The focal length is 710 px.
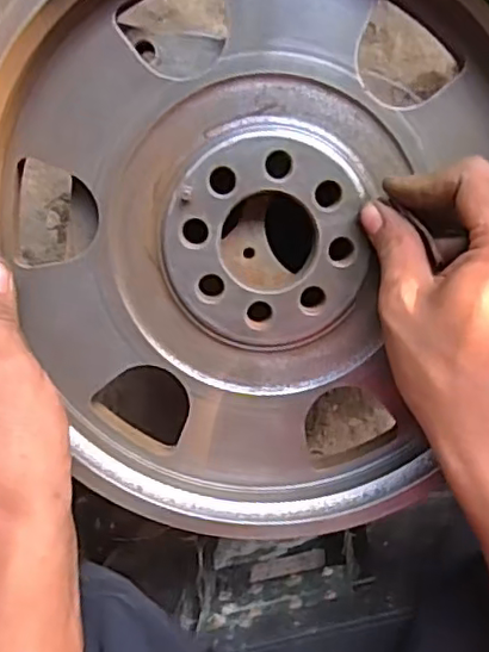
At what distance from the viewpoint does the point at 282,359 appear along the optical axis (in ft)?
1.25

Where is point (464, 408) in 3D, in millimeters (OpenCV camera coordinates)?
(94, 35, 296)

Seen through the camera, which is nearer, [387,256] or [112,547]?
[387,256]

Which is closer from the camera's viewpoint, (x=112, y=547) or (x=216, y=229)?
(x=216, y=229)

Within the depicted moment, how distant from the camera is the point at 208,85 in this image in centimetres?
35.5

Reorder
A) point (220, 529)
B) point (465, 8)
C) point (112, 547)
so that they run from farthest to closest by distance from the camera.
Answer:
point (112, 547)
point (220, 529)
point (465, 8)

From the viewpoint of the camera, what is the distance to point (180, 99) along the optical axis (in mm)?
356

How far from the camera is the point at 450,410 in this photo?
29.9 centimetres

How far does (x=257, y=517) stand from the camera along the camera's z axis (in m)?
0.38

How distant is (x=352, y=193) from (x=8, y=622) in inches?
10.14

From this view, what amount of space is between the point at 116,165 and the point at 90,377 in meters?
0.11

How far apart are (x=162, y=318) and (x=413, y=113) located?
0.543 ft

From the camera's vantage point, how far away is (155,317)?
1.242 ft

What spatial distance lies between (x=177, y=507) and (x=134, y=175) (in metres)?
0.17

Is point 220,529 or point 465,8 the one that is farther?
point 220,529

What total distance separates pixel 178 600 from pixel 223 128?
0.36 metres

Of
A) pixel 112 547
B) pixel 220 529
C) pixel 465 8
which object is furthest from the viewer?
pixel 112 547

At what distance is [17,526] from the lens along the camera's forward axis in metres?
0.30

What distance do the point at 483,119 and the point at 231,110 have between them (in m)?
0.12

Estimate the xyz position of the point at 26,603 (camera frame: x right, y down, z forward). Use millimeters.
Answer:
(-94, 120, 300)

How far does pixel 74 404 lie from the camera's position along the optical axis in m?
0.39

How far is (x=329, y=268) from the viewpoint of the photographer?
36.9 centimetres

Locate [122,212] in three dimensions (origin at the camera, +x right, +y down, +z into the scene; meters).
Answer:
(-0.062, -0.057, 0.367)
